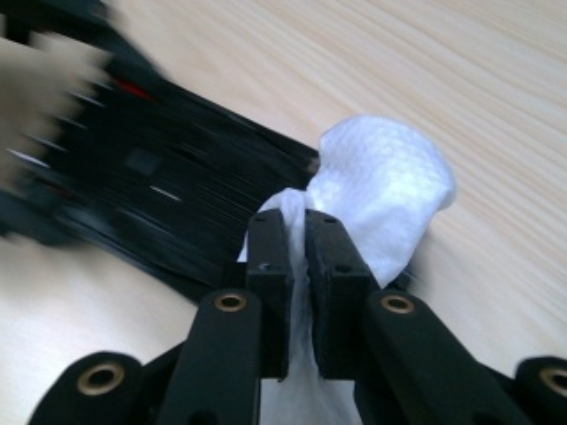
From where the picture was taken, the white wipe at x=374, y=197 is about 9.9 centimeters away.
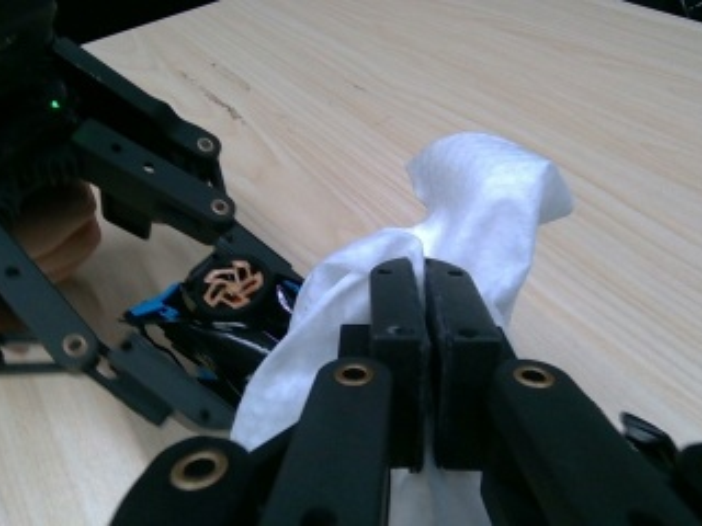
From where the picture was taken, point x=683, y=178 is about 24.3 centimeters away.
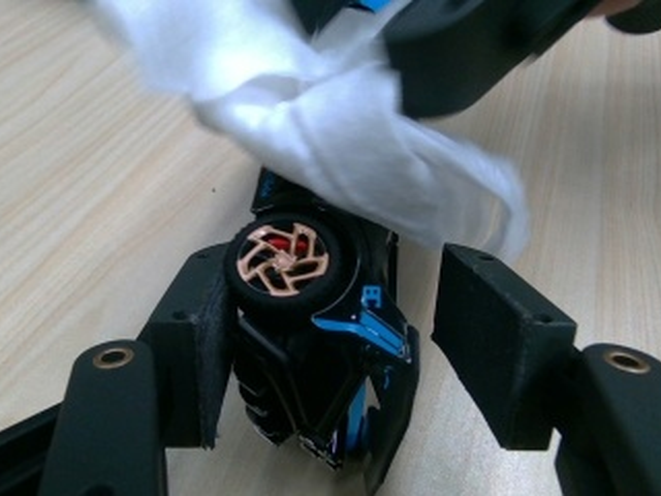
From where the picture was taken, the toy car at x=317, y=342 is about 8.0 centimeters away.
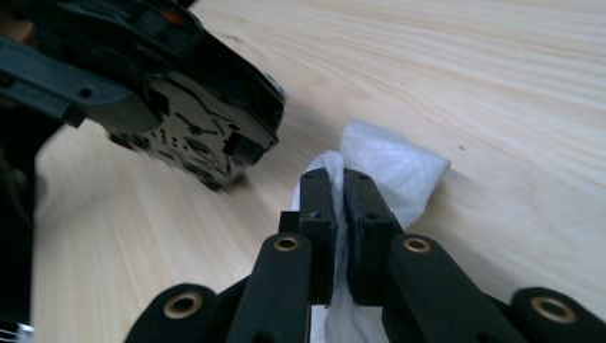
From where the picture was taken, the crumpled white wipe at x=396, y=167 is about 9.6 centimeters away.
